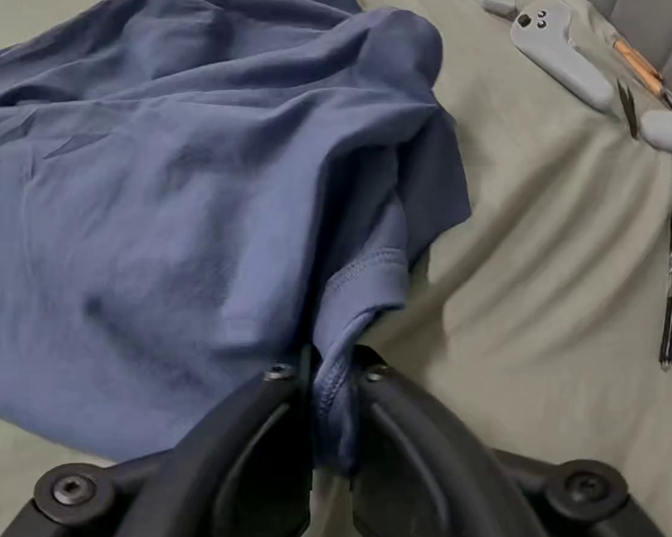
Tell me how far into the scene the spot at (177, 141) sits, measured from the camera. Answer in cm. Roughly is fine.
12 centimeters.

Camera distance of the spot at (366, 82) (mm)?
Close to 134 millimeters.

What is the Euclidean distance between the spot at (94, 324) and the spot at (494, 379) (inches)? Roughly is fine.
It's about 6 inches.

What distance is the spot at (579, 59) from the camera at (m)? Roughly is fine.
Roughly 0.21 meters.

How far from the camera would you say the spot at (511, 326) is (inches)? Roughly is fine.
I'd say 5 inches.

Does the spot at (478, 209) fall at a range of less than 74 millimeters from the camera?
no

